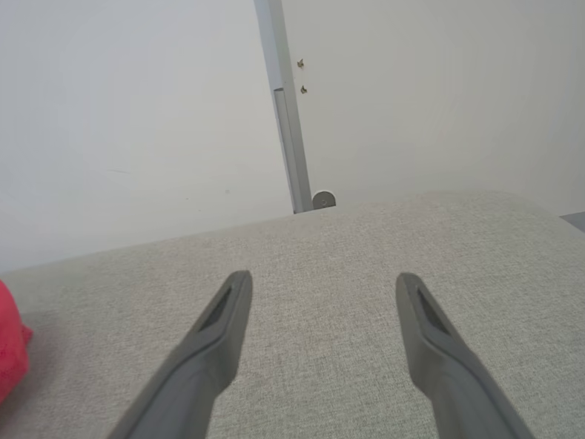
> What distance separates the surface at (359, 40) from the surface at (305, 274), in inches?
18.3 in
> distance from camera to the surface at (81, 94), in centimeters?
52.5 cm
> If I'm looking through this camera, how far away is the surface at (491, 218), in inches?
13.4 in
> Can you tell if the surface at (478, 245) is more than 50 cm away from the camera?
no
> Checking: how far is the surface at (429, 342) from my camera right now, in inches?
3.1 in
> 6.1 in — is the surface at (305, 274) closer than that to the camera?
no
